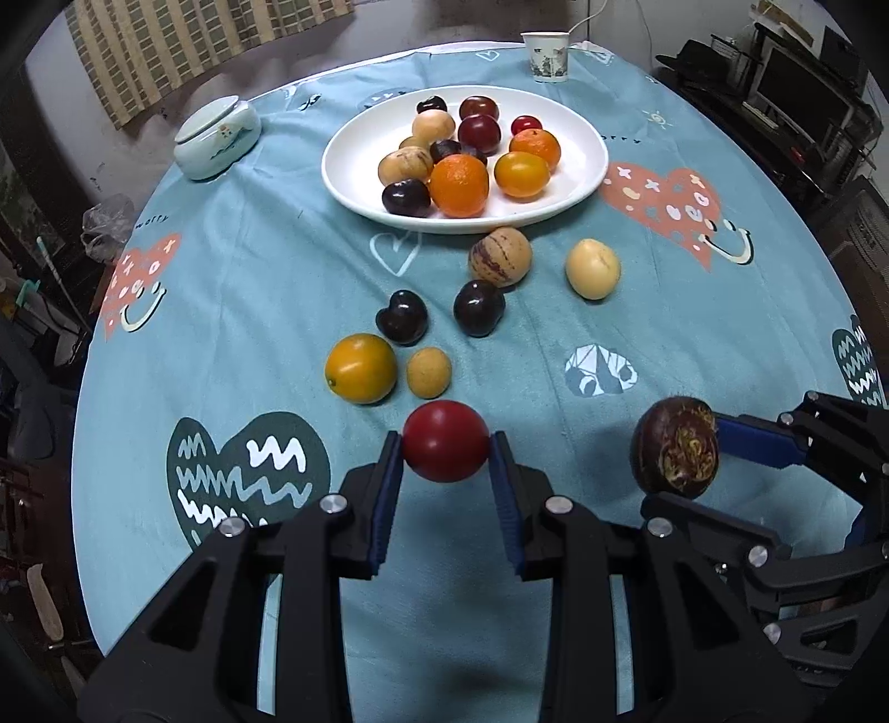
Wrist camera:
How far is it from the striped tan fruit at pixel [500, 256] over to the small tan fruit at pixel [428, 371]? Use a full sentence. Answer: Measured point to point, the striped tan fruit at pixel [500, 256] and the small tan fruit at pixel [428, 371] are 7.8cm apart.
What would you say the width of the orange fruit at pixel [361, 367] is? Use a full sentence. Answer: A gripper closing on the orange fruit at pixel [361, 367] needs an opening of about 3.8cm.
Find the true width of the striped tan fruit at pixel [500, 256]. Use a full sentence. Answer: The real-world width of the striped tan fruit at pixel [500, 256] is close to 4.0cm.
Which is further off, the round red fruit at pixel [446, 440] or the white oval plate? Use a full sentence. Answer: Of the round red fruit at pixel [446, 440] and the white oval plate, the one farther from the camera is the white oval plate.
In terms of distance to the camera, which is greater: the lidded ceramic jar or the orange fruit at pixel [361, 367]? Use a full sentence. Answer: Checking the lidded ceramic jar against the orange fruit at pixel [361, 367], the farther from the camera turns out to be the lidded ceramic jar.
